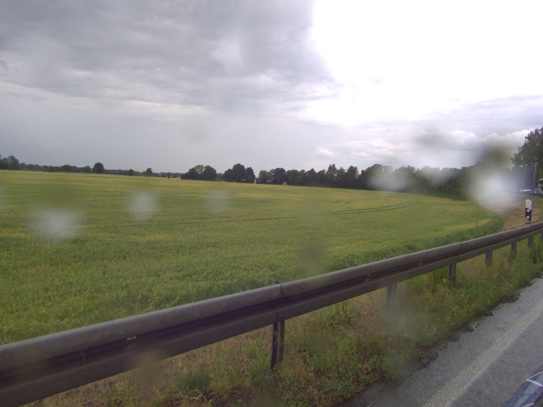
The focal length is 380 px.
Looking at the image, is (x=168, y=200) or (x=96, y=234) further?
(x=168, y=200)

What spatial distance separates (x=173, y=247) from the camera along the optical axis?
13.7m

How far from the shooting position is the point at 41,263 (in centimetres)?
1017

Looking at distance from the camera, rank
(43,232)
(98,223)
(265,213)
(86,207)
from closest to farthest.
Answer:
(43,232), (98,223), (86,207), (265,213)

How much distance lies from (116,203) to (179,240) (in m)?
21.9

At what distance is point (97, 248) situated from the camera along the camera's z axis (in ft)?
41.9

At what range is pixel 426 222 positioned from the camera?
3297 centimetres

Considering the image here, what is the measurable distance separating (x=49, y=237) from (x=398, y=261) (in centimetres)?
1340

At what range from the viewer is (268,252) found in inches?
537

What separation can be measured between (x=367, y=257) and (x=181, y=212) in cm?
1815

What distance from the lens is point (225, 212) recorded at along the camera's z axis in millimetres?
30657

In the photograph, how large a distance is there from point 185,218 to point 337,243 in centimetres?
1162

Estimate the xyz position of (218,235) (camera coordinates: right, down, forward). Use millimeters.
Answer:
(-2513, 1467, 17666)

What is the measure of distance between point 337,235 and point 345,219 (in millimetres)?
10630

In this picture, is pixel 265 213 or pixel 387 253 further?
pixel 265 213

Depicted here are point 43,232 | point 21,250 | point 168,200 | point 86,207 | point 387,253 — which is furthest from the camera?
point 168,200

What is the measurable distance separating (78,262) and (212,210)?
22.3 meters

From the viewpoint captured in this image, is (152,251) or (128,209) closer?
(152,251)

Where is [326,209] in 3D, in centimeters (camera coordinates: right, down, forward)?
(600, 67, 4224)

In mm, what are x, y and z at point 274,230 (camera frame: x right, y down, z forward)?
(156, 1460, 21262)

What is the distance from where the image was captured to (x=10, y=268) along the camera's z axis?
9439 mm

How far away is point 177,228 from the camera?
19703mm

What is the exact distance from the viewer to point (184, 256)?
40.6ft
